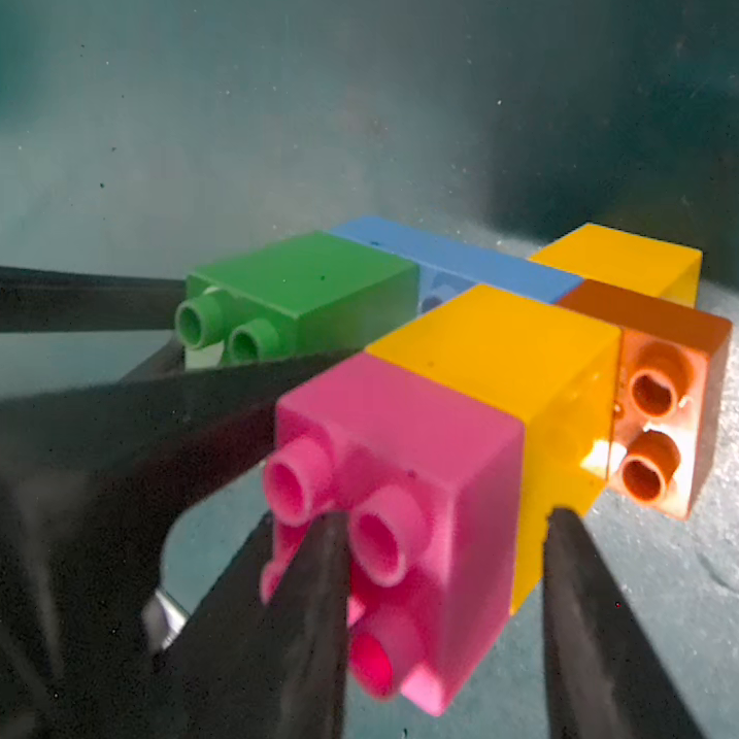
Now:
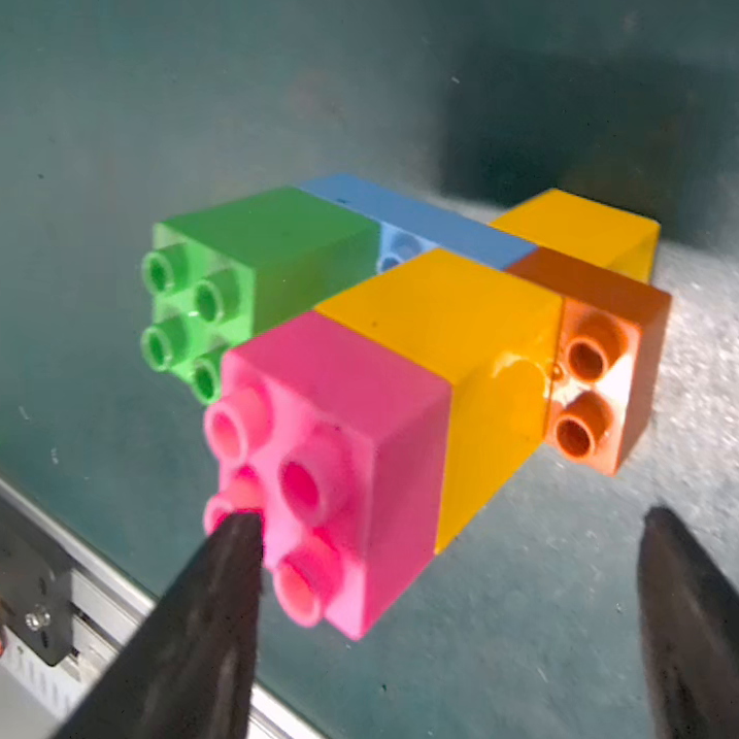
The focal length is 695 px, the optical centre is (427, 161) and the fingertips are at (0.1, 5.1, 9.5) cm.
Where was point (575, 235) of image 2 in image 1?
[621, 266]
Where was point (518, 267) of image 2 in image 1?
[569, 300]
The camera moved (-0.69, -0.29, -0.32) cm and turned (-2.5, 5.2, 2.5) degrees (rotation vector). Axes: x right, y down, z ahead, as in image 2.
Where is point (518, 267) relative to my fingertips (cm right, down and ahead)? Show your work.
Same point in image 1: (569, 300)
Lens distortion: small
Without the rotation = (569, 300) rotated by (2.5, -5.2, -2.5) degrees = (509, 262)
Shift in x = 509 - 518 = -9 px, too small to triangulate
Estimated depth ≈ 14.9 cm
Right of the camera ≈ 2.0 cm
Down from the camera ≈ 2.1 cm
Offset = (right, down, depth) - fingertips = (2.0, 2.1, 14.9) - (0.1, 5.1, 9.5) = (1.9, -3.0, 5.4) cm
Would closing now pinch that exact spot? no
